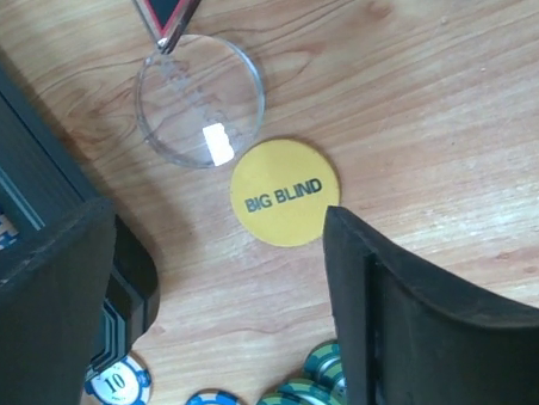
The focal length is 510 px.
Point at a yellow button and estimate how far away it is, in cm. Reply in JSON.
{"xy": [285, 188], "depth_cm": 22.0}
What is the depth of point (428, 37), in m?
0.20
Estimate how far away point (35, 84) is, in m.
0.25
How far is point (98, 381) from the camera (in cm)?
27.0
